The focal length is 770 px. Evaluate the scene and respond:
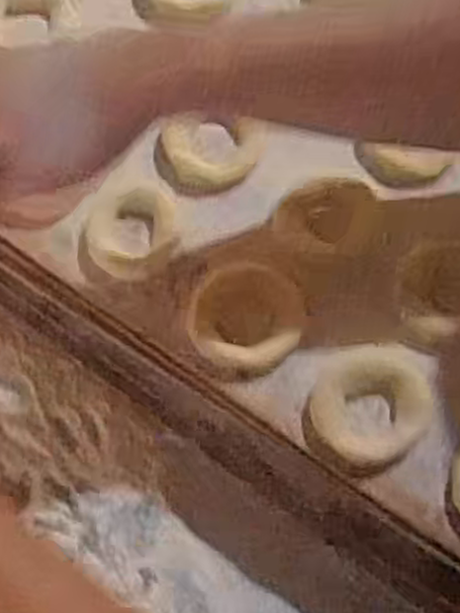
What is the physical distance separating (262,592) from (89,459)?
148 millimetres

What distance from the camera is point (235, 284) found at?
471 mm

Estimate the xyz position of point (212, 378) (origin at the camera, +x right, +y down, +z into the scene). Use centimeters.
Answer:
(-1.1, 4.4, 46.7)

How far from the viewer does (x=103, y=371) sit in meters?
0.543

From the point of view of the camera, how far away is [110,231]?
499 millimetres

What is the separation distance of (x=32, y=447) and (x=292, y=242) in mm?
224

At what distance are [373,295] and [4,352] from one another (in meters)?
0.260

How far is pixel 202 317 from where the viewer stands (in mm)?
466

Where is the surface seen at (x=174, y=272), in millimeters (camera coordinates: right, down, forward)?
(-35, -19, 486)

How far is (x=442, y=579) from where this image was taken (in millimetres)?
489

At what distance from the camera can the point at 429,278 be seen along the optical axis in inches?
18.99

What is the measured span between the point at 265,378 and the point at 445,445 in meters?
0.108

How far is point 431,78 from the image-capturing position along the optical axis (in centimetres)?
41.3

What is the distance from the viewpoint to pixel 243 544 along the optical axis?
506mm

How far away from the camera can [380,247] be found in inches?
19.25

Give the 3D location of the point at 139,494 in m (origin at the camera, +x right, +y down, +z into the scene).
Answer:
(-0.061, 0.130, 0.515)

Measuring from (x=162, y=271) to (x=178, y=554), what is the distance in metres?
0.188

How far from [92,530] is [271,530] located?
121 mm
